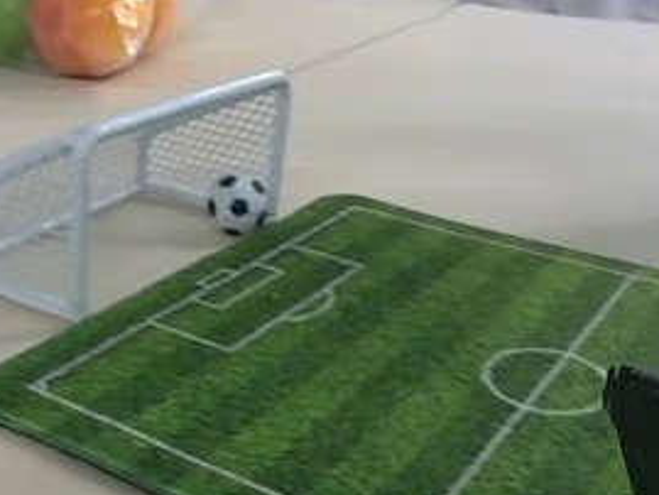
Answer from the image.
Of the point at [236, 202] and the point at [55, 89], which has the smaller depth?
point at [236, 202]
how far the point at [380, 461] from the point at [368, 202]
Give it in meters.
0.169
How far apart, point to point, are the point at [557, 248] and the point at [18, 77]? Give it in meters.
0.330
What is the depth value of the point at [18, 77]? Give it in meters.
0.533
How far away from the viewer does the point at [380, 461] sit? Give it in meters.
0.212
Say which is more distant from the camera: the point at [368, 202] or the point at [221, 265].
point at [368, 202]
what's the real distance the point at [55, 89] to the point at [221, 265]
Give it in meters.
0.255
